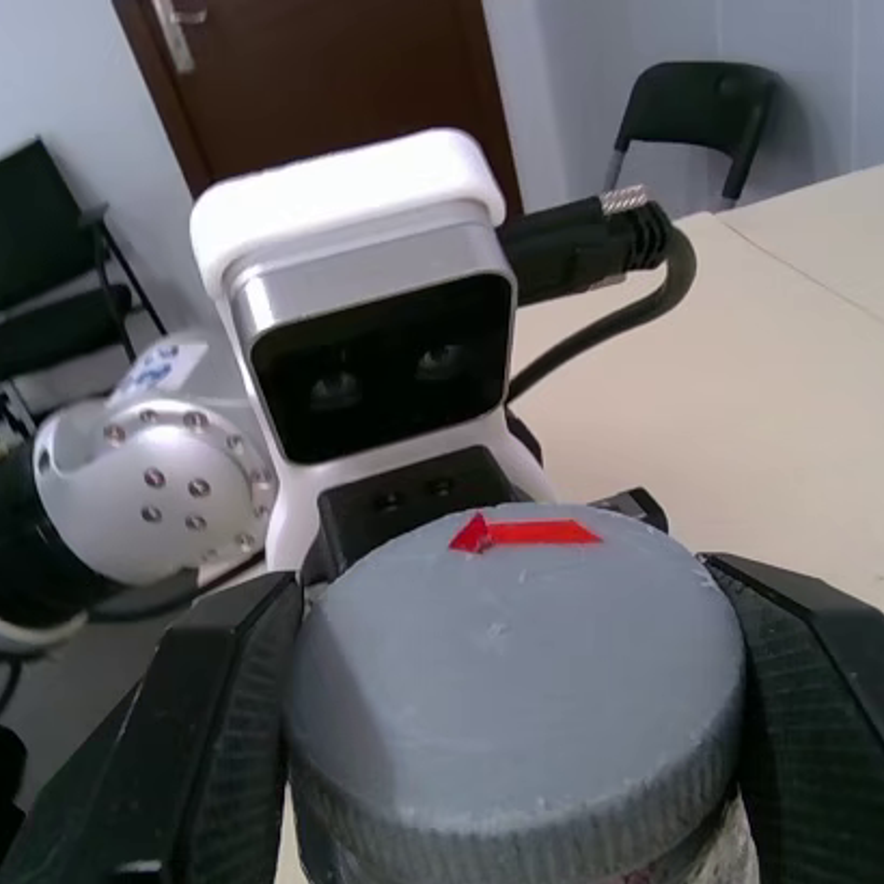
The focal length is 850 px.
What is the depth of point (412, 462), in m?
0.162
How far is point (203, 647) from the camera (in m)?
0.075
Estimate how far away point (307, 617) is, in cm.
10.1
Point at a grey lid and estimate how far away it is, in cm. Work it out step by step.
Location: (514, 716)
Endpoints: (289, 700), (740, 700)
Apparent size = 740 - 289 = 451 px
Actual size ≈ 4.4 cm
Depth = focal length × actual size / apparent size = 850 × 4.4 / 451 = 8.3 cm
